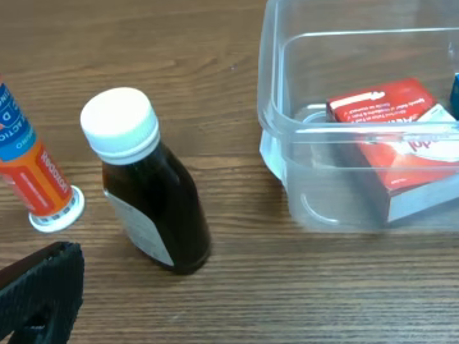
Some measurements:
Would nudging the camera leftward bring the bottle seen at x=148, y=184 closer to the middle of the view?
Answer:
Yes.
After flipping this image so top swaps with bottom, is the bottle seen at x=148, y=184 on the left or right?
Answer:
Left.
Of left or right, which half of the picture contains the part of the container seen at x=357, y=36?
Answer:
Right.
